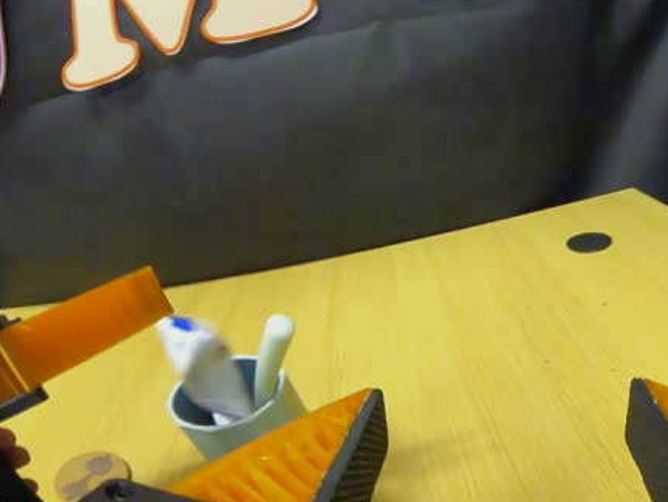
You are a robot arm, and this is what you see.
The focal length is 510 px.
camera range to the spot at pixel (x=189, y=111)	62.7 cm.
the spot at pixel (x=337, y=56) z distance from camera	60.1 cm.
the spot at pixel (x=133, y=33) depth	58.4 cm.
spatial distance the spot at pixel (x=435, y=153) to the spot at pixel (x=189, y=111)	33.9 cm.
